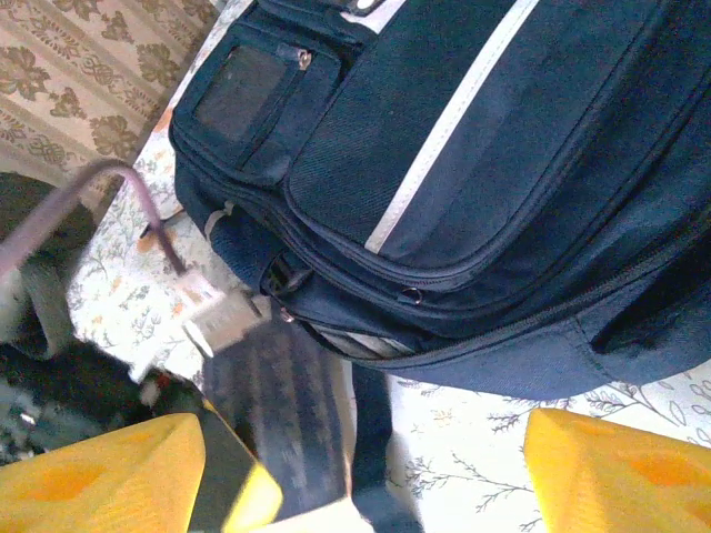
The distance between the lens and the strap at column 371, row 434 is 27.9 cm.
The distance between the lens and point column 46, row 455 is 7.2 cm.
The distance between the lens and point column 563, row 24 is 21.2 cm.
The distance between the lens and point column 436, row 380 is 23.7 cm.
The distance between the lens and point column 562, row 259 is 20.2 cm.
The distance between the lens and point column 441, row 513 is 24.2 cm.
